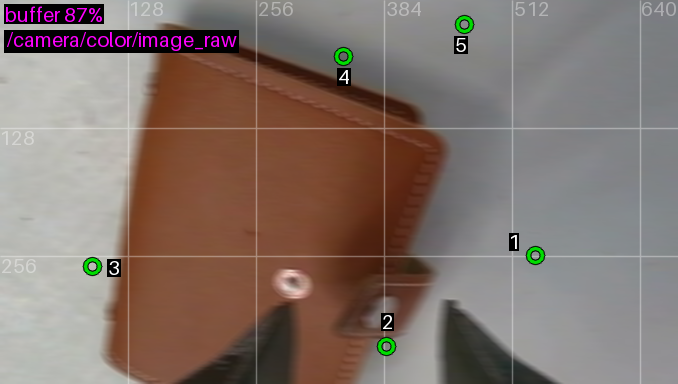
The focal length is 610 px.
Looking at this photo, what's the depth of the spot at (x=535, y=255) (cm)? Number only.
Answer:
17.8
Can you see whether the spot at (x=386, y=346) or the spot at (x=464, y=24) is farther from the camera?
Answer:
spot at (x=386, y=346)
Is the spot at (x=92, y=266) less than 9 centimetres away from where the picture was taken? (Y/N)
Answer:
N
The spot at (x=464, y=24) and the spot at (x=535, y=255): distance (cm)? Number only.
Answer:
7.0
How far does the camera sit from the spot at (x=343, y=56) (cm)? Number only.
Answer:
16.7
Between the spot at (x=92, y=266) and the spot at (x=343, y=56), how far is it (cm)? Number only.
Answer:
10.5
